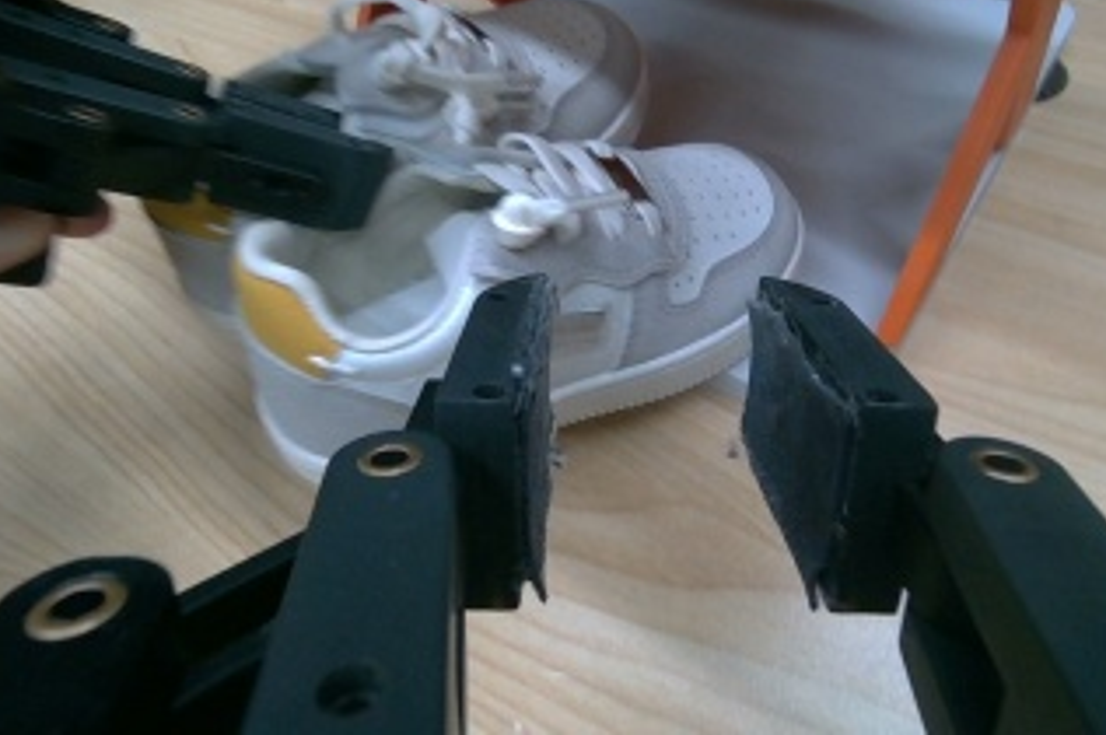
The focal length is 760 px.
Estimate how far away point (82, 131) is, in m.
0.141
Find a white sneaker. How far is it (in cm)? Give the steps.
Location: (656, 229)
Opposite edges: (248, 342), (798, 222)
Apparent size = √((798 - 248)² + (342 - 222)²) = 563 px
Actual size ≈ 15.2 cm
Distance from the camera = focal length · actual size / apparent size = 760 · 15.2 / 563 = 20.5 cm
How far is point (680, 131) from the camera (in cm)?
30.9
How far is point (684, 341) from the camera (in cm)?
20.4
